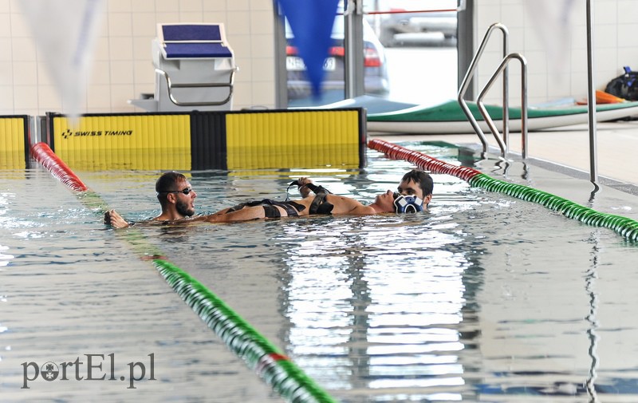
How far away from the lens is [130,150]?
21.0m

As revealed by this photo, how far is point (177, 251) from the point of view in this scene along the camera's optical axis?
914 centimetres

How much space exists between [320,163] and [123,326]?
1133 centimetres

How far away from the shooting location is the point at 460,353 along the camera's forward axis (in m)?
5.52

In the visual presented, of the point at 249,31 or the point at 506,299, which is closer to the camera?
the point at 506,299

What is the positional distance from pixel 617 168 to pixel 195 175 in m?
3.52

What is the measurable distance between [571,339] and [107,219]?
509 cm

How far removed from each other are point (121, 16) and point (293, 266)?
1973cm

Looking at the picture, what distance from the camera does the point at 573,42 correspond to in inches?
136

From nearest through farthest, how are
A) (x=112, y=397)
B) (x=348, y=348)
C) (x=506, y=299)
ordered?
(x=112, y=397) < (x=348, y=348) < (x=506, y=299)

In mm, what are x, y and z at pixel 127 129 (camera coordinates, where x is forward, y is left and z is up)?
(21156, 2072, 779)

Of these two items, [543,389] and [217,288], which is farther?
[217,288]

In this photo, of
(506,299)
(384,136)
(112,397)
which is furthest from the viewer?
(384,136)

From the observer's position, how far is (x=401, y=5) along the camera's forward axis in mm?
5199

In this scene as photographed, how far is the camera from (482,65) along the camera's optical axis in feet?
93.0

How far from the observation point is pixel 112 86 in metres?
27.5

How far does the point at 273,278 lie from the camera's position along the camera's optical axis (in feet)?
25.5

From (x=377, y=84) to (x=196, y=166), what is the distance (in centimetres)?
1306

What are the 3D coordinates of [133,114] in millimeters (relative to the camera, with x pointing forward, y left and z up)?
(21172, 2013, 944)

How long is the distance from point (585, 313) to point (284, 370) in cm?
171

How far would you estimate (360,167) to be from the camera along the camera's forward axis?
1691 cm

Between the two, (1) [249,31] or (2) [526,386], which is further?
(1) [249,31]

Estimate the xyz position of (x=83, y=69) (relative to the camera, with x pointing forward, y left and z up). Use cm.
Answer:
(321, 39, 22)
